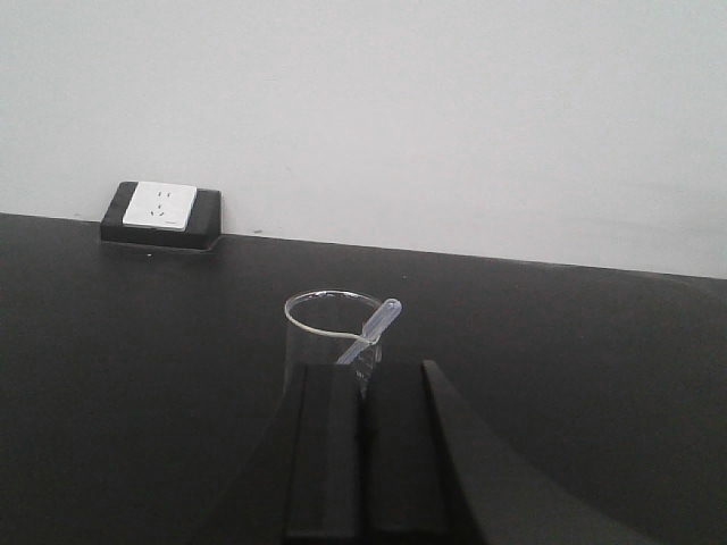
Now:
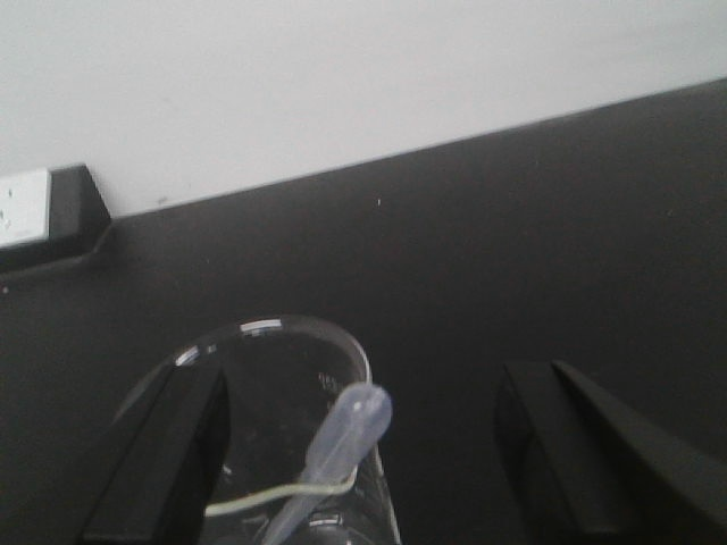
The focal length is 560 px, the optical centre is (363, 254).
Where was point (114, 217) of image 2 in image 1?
[222, 232]
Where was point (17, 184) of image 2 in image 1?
[175, 190]
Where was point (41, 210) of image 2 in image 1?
[185, 212]
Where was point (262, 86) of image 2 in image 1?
[353, 179]
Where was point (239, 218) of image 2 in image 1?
[309, 258]
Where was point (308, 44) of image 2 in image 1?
[392, 163]
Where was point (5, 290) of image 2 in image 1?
[149, 255]
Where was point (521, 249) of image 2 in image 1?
[485, 327]
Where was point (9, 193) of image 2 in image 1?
[168, 194]
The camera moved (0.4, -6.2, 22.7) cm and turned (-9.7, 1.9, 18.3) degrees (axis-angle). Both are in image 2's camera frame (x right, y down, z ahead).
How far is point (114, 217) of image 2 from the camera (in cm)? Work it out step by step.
Match in image 1: (222, 232)
Lens distortion: small
Corrected for the turn = (222, 232) rotated by (9.7, -1.9, -18.3) degrees = (185, 187)
Parallax in x = 185 - 114 = 71 px
Pixels from centre = 185 - 363 = -178 px
Depth = (focal length × move right - pixels from centre × move ahead) / parallax = (560 × 0.4 - (-178) × 22.7) / 71 = (224 - (-4040.6)) / 71 = 4264.6 / 71 = 60.1 cm
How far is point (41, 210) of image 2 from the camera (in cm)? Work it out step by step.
Match in image 1: (185, 212)
Lens distortion: small
Corrected for the turn = (185, 212) rotated by (9.7, -1.9, -18.3) degrees = (141, 179)
Parallax in x = 141 - 41 = 100 px
Pixels from centre = 141 - 363 = -222 px
Depth = (focal length × move right - pixels from centre × move ahead) / parallax = (560 × 0.4 - (-222) × 22.7) / 100 = (224 - (-5039.4)) / 100 = 5263.4 / 100 = 52.6 cm
